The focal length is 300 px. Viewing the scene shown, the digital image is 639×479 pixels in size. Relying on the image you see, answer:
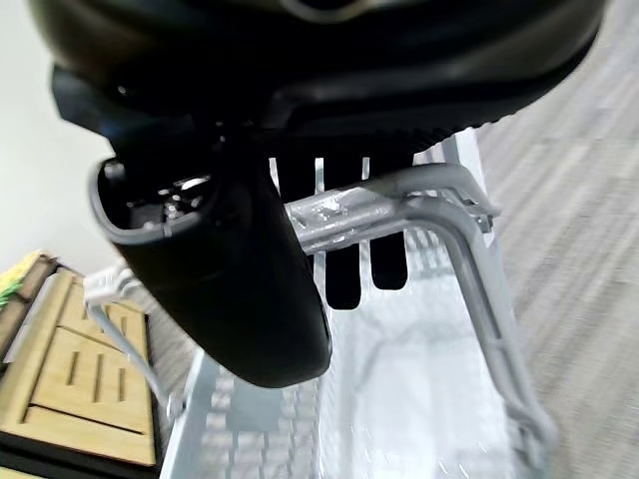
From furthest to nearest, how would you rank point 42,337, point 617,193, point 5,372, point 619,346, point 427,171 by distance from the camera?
point 42,337 → point 5,372 → point 617,193 → point 619,346 → point 427,171

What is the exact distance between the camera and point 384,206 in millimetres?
85

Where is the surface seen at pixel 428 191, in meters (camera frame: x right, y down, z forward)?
(0.034, -0.018, 0.092)

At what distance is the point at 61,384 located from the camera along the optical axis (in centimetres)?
100.6

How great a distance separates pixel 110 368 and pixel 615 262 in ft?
5.581

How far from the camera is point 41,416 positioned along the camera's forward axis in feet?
2.834

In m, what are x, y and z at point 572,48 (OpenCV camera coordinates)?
(0.043, -0.034, 0.051)

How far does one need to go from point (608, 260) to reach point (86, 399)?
5.097 ft

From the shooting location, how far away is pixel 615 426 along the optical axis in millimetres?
482

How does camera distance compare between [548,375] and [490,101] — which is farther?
[548,375]

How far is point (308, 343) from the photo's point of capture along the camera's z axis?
75 millimetres

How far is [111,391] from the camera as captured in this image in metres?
1.157

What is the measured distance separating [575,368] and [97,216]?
2.512 feet

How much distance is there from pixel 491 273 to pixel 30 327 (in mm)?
1543

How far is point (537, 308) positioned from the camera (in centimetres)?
66.5

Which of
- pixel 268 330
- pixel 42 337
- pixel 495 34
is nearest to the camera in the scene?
pixel 495 34

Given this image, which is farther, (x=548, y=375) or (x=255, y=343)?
(x=548, y=375)

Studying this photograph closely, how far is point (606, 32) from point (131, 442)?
2252 mm

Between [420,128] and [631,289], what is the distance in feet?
2.606

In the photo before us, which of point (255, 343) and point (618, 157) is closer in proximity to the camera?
point (255, 343)

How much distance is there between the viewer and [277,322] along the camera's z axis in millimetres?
66

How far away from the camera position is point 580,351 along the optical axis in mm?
574

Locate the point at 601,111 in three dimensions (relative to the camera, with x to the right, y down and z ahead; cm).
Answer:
(84.2, -41.2, 88.6)
